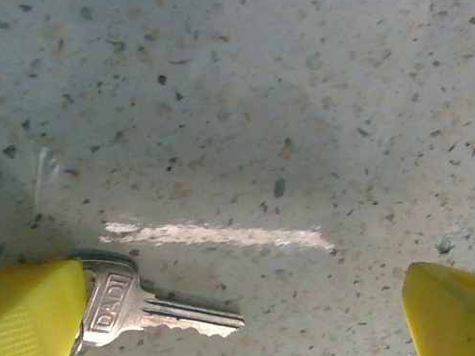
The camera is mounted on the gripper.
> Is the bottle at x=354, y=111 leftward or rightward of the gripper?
not in frame
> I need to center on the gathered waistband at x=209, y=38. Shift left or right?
no gathered waistband in view
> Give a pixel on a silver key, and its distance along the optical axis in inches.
x=155, y=309, 4.1 inches
